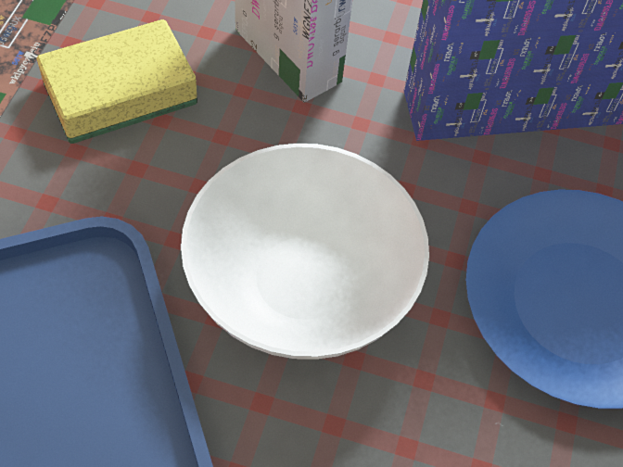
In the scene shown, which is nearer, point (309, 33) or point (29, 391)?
point (29, 391)

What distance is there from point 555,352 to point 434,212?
0.135m

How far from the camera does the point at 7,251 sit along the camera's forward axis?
63.4cm

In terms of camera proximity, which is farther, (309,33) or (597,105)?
(597,105)

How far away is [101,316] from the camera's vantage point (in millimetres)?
622

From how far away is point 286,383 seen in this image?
60.7 cm

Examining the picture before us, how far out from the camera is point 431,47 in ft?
2.127

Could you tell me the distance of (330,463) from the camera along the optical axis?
58.0 cm

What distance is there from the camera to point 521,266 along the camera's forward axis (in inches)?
25.93

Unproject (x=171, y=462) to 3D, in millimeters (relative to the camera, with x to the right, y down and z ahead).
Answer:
(-85, 140, 572)

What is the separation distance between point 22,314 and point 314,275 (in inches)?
7.68

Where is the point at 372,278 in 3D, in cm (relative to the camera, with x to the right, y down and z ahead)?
(4.2, 3.1, 64.2)

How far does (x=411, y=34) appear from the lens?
77.6cm

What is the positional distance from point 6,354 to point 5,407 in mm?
36

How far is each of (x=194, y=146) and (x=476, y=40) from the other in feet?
0.732

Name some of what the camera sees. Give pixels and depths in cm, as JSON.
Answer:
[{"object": "sponge", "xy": [118, 81], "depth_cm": 69.1}, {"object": "bowl", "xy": [305, 250], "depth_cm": 65.6}, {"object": "plate", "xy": [588, 298], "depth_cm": 64.8}]

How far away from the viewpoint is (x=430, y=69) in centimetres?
65.6
